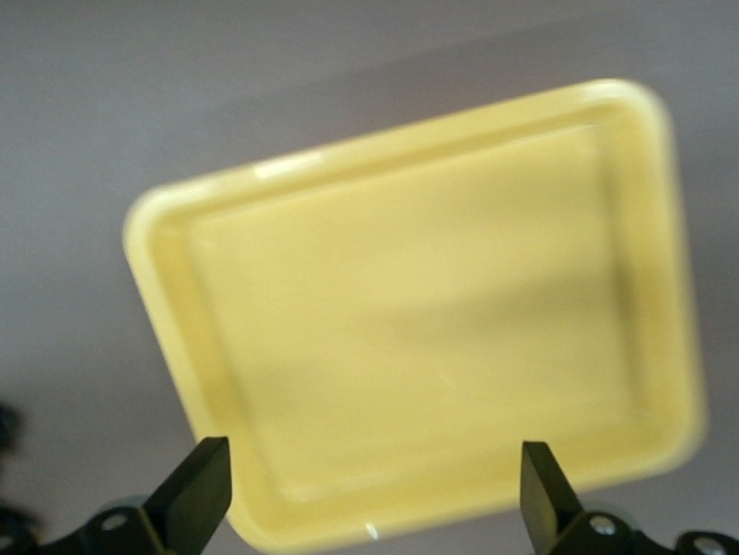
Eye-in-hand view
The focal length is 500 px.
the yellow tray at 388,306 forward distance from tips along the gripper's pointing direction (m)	0.19
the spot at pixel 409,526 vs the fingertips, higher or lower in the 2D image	lower
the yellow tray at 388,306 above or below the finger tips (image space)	above
